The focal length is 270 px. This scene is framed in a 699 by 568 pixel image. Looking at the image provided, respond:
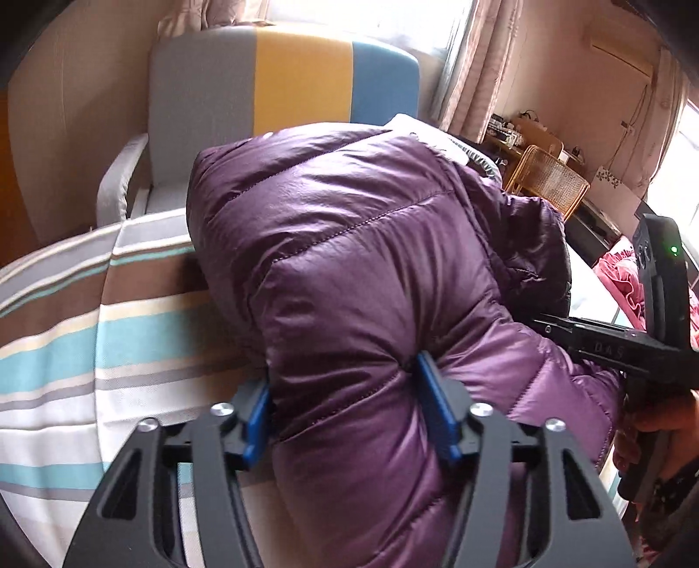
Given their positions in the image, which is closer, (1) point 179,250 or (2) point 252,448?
(2) point 252,448

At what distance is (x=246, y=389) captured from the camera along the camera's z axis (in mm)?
93

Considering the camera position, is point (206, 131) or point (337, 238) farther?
point (206, 131)

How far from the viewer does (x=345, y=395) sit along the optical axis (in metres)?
0.089

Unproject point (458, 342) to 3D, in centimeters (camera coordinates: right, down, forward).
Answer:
(5.4, 2.5, 12.4)

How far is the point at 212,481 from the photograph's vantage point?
48 millimetres

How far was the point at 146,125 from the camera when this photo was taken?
0.542m

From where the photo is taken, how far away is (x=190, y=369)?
148mm

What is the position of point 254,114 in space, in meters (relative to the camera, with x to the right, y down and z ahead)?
(-0.306, -0.580, 0.711)

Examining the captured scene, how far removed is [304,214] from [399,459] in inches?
3.96

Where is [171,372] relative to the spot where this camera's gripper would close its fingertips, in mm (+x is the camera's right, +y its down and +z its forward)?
(-114, 18, 12)

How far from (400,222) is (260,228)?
62mm

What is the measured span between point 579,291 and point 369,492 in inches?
18.41

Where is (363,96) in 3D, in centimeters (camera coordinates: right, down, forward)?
(5.9, -76.0, 85.5)

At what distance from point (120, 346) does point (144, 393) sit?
0.042 meters

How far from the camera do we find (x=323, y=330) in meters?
0.094

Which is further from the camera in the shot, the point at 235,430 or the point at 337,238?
the point at 337,238

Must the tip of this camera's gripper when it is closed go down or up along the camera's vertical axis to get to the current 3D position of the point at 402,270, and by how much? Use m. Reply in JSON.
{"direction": "up", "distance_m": 0.044}

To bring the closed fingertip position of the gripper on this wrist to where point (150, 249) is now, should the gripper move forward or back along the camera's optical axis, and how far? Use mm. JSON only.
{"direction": "forward", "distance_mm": 73}

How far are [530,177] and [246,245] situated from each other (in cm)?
157.9

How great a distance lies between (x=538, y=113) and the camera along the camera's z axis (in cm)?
146.5

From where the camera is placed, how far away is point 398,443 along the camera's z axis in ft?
0.277

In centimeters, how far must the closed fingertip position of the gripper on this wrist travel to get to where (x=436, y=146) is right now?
84.8

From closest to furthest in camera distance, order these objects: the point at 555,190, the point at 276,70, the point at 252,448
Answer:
the point at 252,448, the point at 276,70, the point at 555,190

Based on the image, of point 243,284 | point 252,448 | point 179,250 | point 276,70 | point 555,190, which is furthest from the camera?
point 555,190

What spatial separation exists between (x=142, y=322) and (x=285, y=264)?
14.3 centimetres

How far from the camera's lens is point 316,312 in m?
0.096
